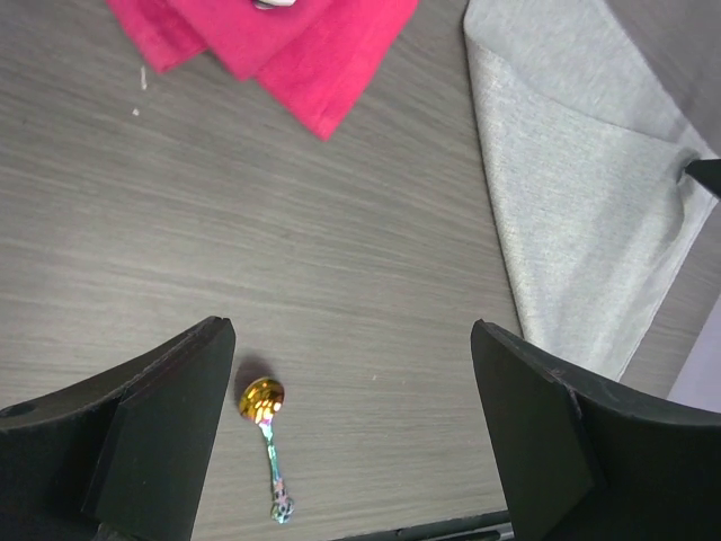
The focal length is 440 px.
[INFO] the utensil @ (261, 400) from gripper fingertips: 18 centimeters.
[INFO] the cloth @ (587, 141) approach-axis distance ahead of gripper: 28 centimeters.
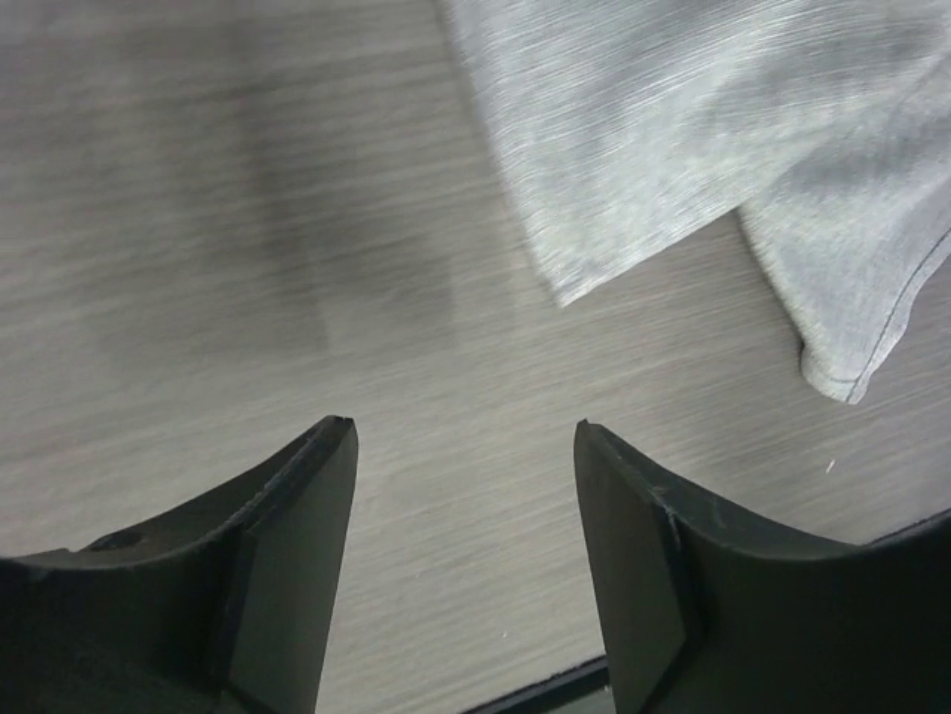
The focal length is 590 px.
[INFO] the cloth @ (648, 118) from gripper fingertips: 10 centimeters.
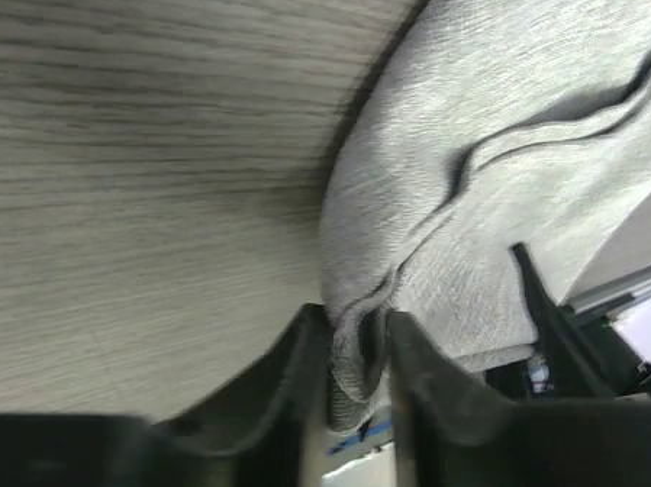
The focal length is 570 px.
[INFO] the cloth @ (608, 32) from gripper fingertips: 10 centimeters.
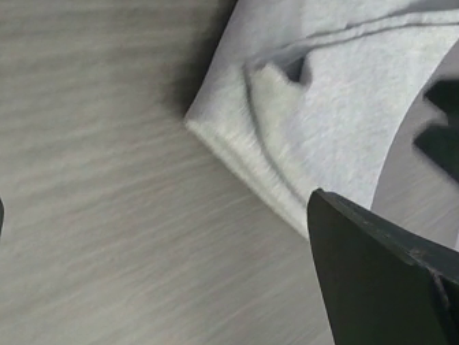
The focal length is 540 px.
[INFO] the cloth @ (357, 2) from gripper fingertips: 25 centimeters.
